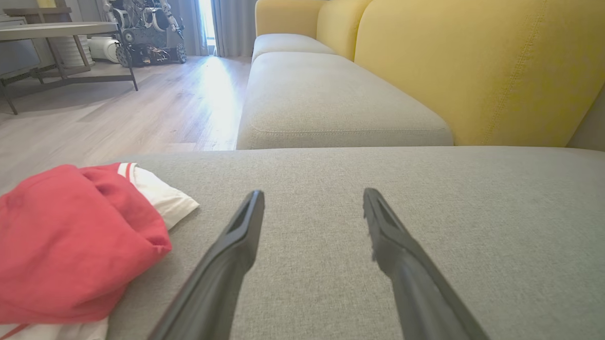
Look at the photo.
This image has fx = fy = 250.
Distance of the spot at (512, 316) relative to the yellow backrest located at (487, 56)? Report lengths in inches.
Answer: 24.7 inches
Is the yellow backrest located at (487, 56) out past 10 inches from the camera? Return a boolean.
Answer: True
Length of the straight line joining the spot at (279, 275) and the spot at (300, 102)? Report lengths in inches.
Answer: 20.8 inches
From this vantage point, how far off is the spot at (258, 185)? Report lengths in inches.
Answer: 12.6 inches
